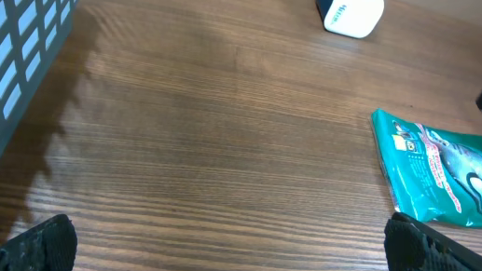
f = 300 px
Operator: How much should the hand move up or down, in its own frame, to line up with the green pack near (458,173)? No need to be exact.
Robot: It's 0.13 m down in the gripper's frame.
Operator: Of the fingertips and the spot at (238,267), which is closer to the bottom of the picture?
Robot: The spot at (238,267) is nearer the bottom of the picture than the fingertips.
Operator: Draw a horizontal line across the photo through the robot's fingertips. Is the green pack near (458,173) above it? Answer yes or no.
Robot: Yes.
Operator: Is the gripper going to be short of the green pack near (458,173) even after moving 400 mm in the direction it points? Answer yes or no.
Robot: no
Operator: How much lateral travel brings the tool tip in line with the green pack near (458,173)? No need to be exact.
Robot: For the green pack near (458,173): 0.26 m right.
